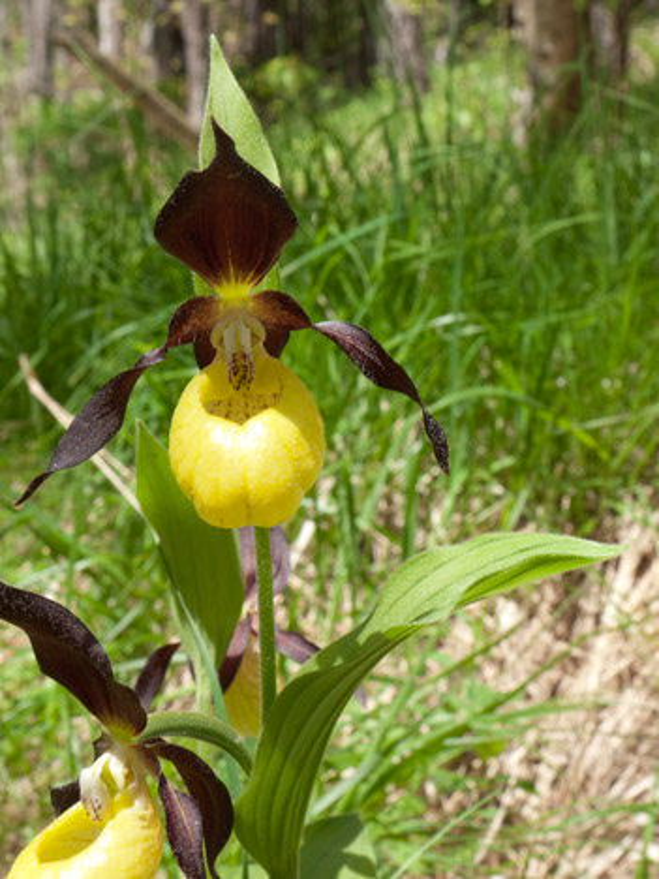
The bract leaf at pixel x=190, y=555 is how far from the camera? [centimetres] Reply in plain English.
Measured from the camera, the bract leaf at pixel x=190, y=555 is 30.1 centimetres away.
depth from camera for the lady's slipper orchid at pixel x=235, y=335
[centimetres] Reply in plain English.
From where the picture was taken, the lady's slipper orchid at pixel x=235, y=335 is about 27.3 centimetres away.
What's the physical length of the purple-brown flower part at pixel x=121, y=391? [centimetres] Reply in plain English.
The true length of the purple-brown flower part at pixel x=121, y=391, not its pixel size, is 5.2 centimetres.
